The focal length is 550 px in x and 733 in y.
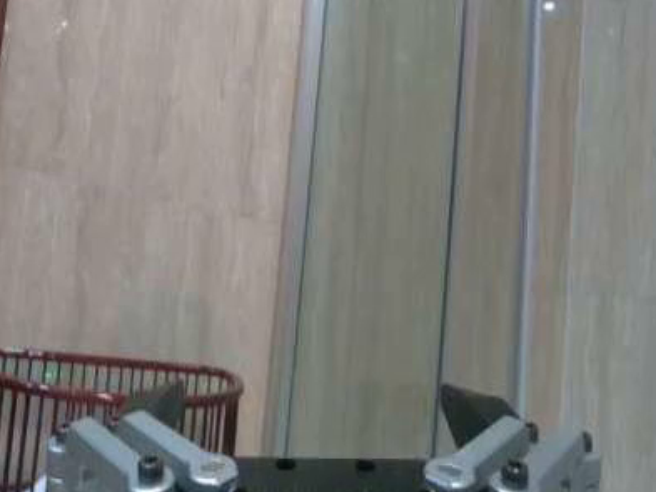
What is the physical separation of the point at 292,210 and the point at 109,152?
316 mm

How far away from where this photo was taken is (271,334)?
95.4 centimetres

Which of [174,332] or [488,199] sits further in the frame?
[174,332]

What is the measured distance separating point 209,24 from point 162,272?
32.3 centimetres

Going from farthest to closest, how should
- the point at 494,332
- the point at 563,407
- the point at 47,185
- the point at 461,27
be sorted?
the point at 563,407 → the point at 47,185 → the point at 461,27 → the point at 494,332

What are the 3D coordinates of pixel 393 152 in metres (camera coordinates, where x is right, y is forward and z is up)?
(0.094, 0.797, 0.103)

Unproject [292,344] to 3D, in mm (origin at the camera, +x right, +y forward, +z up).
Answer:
(-60, 942, -126)

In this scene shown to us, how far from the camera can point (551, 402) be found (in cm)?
135.0

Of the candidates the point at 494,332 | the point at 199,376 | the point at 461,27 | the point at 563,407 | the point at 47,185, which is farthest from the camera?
the point at 563,407

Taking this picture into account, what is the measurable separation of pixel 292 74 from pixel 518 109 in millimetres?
456

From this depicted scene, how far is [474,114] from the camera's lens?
0.678m

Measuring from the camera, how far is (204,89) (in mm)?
895

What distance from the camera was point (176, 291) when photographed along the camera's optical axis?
0.869 metres

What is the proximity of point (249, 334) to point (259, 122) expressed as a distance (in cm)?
27.8

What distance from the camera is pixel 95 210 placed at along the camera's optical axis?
0.803 m

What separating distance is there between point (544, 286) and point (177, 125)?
3.035 feet

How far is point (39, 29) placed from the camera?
29.88 inches

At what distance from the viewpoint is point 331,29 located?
96.5 cm

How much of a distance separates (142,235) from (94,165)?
109 millimetres

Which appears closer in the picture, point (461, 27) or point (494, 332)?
point (494, 332)

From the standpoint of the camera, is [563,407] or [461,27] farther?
[563,407]

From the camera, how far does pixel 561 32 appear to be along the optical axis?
1.397m

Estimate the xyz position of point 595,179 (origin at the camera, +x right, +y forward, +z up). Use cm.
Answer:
(64.6, 136.3, 12.4)
